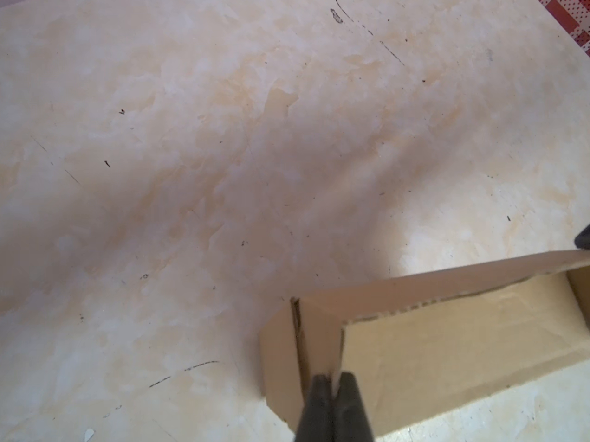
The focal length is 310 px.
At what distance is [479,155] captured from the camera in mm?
362

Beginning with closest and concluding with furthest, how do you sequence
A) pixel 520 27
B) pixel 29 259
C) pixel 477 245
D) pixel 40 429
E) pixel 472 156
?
1. pixel 40 429
2. pixel 29 259
3. pixel 477 245
4. pixel 472 156
5. pixel 520 27

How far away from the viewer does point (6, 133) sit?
27.4 centimetres

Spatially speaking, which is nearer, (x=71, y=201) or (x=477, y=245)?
(x=71, y=201)

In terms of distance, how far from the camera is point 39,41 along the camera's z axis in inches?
11.84

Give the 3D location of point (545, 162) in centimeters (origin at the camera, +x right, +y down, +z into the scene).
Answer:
(33.7, -7.4, 38.2)

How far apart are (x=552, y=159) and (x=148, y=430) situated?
20.51 inches

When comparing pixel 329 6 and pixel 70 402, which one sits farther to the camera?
pixel 329 6

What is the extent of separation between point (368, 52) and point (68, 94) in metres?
0.31

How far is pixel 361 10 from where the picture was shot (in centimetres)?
39.1

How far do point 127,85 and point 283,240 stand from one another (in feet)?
0.64

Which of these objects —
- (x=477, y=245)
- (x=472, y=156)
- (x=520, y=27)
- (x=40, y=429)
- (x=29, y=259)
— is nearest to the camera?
(x=40, y=429)

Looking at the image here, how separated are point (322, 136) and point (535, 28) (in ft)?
1.43

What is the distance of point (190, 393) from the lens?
24.5cm

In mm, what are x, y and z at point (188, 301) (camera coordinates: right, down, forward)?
(-82, 60, 262)

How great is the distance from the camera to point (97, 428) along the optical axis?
0.759ft

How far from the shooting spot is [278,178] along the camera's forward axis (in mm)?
305

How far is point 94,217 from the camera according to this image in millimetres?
268

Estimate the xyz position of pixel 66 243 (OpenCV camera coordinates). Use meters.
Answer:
(-0.170, 0.016, 0.259)

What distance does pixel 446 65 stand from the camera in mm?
394

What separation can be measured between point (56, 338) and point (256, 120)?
0.739 ft

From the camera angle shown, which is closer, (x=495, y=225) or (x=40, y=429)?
(x=40, y=429)

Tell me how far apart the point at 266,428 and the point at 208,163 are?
21.2cm
